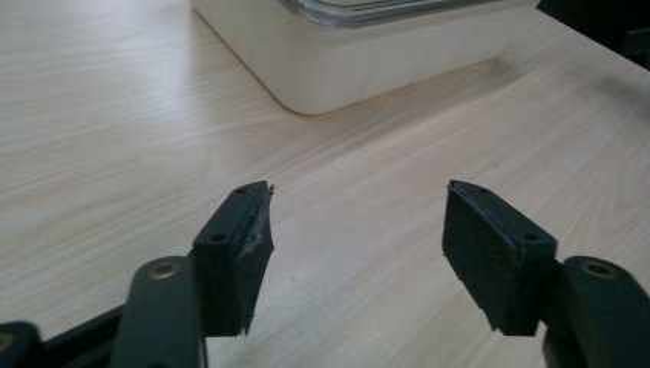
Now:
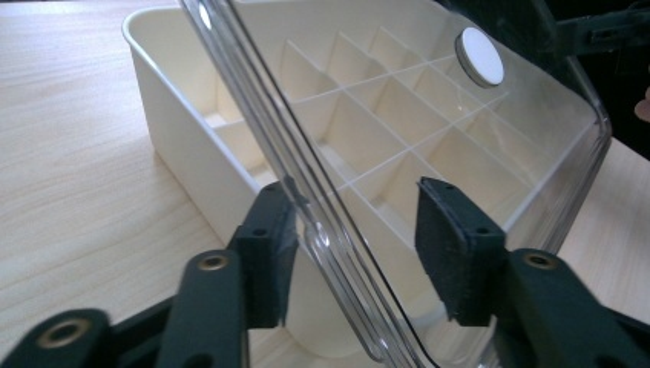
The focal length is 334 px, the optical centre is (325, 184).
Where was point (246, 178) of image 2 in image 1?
out of view
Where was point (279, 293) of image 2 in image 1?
on the gripper
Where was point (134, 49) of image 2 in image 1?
out of view
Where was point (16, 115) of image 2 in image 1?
out of view
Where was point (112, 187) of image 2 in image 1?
[160, 22]
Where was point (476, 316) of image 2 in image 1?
on the gripper
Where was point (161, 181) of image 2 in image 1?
[194, 23]
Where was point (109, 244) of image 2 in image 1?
[158, 47]
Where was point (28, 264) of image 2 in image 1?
[108, 48]
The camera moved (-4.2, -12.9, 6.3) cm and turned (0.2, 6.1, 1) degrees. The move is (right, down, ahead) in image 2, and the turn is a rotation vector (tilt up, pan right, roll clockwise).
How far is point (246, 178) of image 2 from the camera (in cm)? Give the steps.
In image 1: out of view, so can't triangulate
Depth ≈ 10.3 cm
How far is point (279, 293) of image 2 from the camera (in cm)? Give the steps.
In image 1: it moves with the camera, so can't triangulate
Depth ≈ 7.4 cm
